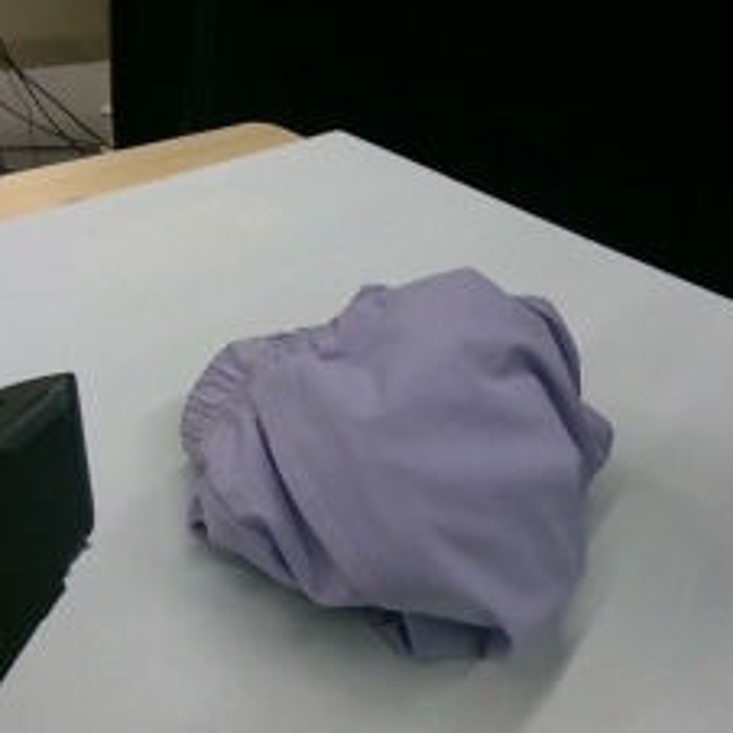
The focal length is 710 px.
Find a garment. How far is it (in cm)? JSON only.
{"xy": [400, 442], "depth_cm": 21.4}
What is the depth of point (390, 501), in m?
0.207
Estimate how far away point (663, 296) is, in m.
0.486
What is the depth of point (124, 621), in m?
0.237
